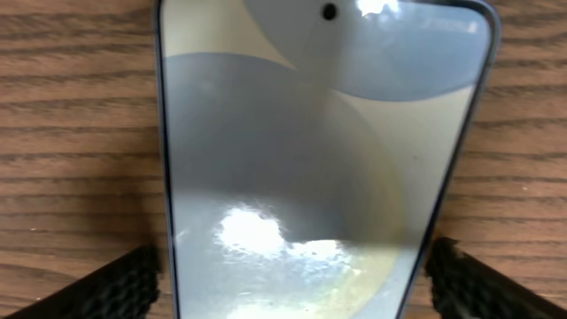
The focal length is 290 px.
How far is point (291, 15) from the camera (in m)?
0.061
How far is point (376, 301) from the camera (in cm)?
9.5
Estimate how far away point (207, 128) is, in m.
0.072
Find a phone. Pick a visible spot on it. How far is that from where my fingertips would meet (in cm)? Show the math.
Where the fingertips would meet: pixel (281, 261), depth ≈ 9.5 cm
Phone: pixel (319, 159), depth ≈ 7.5 cm
Ahead = object depth - fingertip depth = 7.5 - 9.5 = -2.0 cm
Right of the fingertips ≈ 1.0 cm
Down from the fingertips ≈ -3.4 cm
Total distance = √(ahead² + right² + down²) = √((-2.0)² + 1.0² + (-3.4)²) = 4.1 cm
